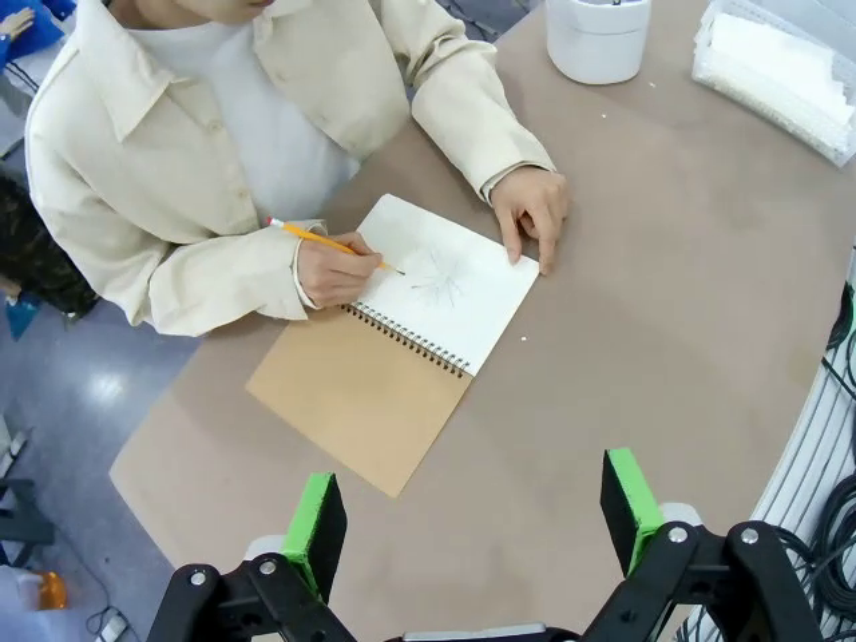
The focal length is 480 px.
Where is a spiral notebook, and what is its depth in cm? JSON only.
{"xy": [369, 377], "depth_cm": 48.9}
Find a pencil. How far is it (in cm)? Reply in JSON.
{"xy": [289, 228], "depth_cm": 48.3}
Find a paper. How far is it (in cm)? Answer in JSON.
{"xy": [459, 294], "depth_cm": 50.5}
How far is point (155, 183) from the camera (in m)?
0.422
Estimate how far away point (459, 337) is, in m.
0.489
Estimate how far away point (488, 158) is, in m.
0.495
